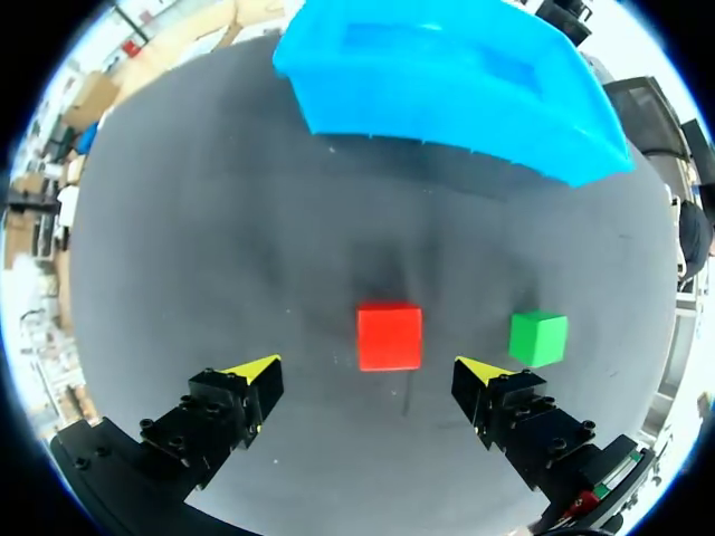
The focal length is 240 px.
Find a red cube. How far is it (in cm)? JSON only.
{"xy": [388, 326], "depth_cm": 10.5}
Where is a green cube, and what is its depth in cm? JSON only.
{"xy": [540, 334], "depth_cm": 10.8}
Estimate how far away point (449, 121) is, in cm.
10.5
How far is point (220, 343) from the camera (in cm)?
12.9
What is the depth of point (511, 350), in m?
0.135
